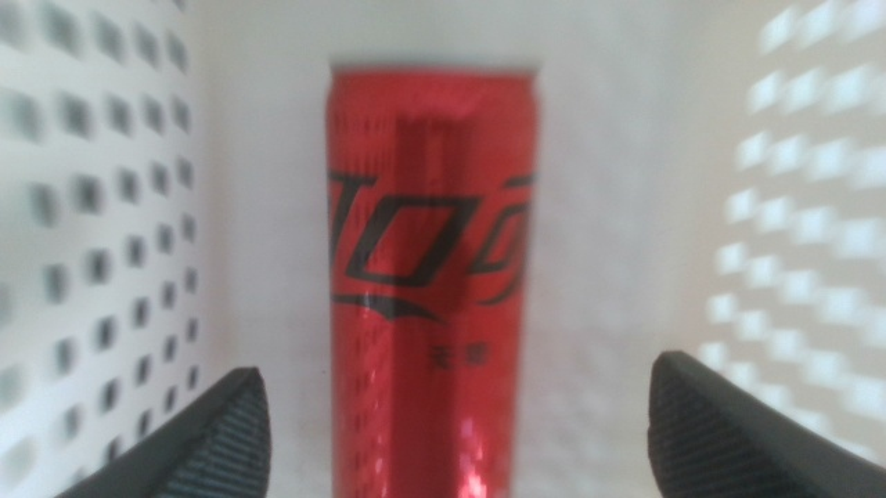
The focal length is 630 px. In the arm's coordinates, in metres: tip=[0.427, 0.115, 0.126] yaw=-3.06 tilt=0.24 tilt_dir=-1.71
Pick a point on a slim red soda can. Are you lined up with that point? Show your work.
Slim red soda can: at (431, 263)
Going straight down, the gripper lands at: (448, 342)
Offset right in the picture ≈ -0.004 m
Offset up in the picture ≈ 0.022 m
Picture right, in the arm's axes = (cos(yaw), sin(yaw)) = (cos(-3.06), sin(-3.06)) = (-0.997, -0.082)
Picture up, in the arm's axes = (-sin(yaw), cos(yaw)) = (0.082, -0.997)
Move = offset right · picture right + offset up · picture up = -0.004 · (-0.997, -0.082) + 0.022 · (0.082, -0.997) = (0.006, -0.022) m
New position = tip + move = (0.427, 0.115) + (0.006, -0.022) = (0.433, 0.093) m
Length of the move = √(0.006² + (-0.022)²) = 0.023 m
Lined up (within 0.02 m)? 0.023 ≥ 0.02, so no
